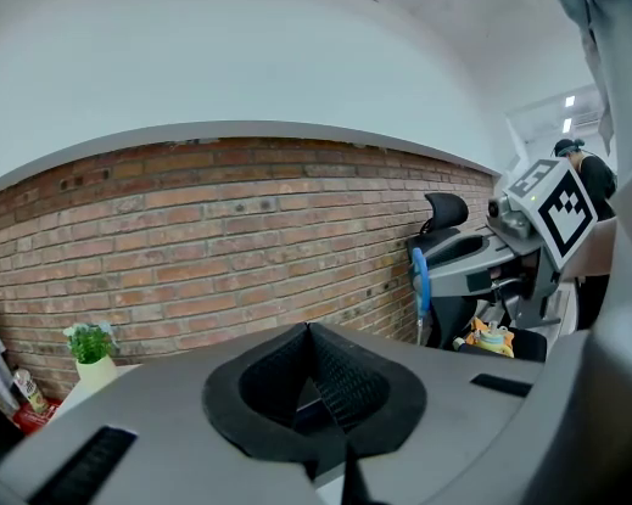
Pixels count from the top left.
Which is closest to the camera between pixel (348,310) and pixel (236,319)?
[A] pixel (348,310)
[B] pixel (236,319)
B
How far from pixel (236,319) is pixel (334,84)?
[A] 93.5 cm
[B] 176.7 cm
A
Pixel (147,207) and pixel (333,280): which one is nearer to the camera?
[A] pixel (147,207)
[B] pixel (333,280)
A
Is pixel (380,134) more remote from the camera than pixel (334,84)?
[A] Yes
[B] No
A
Quick sanity check: pixel (438,330) more than 110 cm out from the camera?
[A] No
[B] Yes
A
